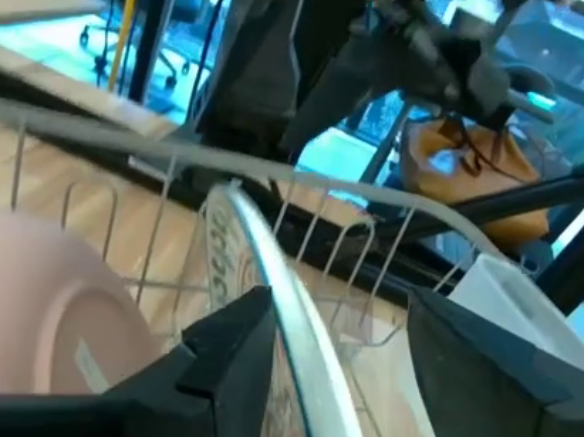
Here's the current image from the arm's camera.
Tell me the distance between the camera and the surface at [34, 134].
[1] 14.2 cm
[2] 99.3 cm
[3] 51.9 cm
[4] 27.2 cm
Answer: 3
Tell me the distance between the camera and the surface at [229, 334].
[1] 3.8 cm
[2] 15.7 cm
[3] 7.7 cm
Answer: 3
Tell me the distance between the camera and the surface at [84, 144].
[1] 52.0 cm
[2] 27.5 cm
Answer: 1
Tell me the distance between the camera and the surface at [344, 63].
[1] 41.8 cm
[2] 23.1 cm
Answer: 2
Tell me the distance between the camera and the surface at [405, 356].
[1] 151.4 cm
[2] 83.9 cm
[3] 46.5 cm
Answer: 3
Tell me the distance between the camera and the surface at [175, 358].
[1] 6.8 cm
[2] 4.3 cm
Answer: 1
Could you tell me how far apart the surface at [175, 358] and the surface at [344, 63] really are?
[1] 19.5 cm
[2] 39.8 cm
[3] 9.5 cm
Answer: 1
